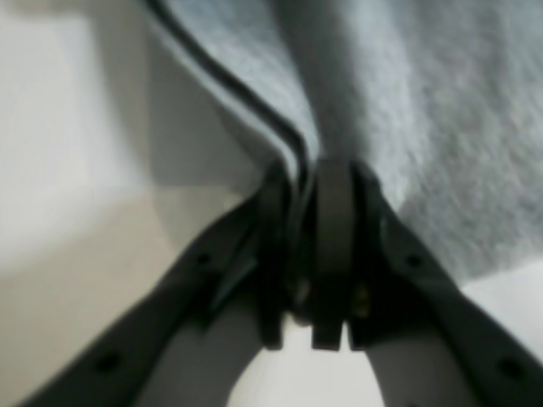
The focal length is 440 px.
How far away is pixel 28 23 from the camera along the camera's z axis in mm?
126

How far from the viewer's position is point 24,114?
0.412ft

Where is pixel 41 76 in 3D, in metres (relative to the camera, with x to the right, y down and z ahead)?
(-0.061, -0.034, 0.125)

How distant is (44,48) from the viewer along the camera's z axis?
0.412 ft

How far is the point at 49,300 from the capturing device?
123 mm

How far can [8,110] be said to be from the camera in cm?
12.6

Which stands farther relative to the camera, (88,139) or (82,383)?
(88,139)

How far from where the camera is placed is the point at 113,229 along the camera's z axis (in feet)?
0.404

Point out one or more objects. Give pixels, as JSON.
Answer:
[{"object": "T-shirt", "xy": [514, 104]}]

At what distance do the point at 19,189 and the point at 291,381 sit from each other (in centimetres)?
9.2

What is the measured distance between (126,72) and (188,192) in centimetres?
3.6

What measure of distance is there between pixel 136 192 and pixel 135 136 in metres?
0.015

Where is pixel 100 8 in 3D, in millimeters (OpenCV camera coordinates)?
(-45, -52, 124)

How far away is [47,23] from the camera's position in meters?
0.126

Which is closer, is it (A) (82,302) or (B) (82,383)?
(B) (82,383)

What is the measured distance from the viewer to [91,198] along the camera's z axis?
0.406 ft
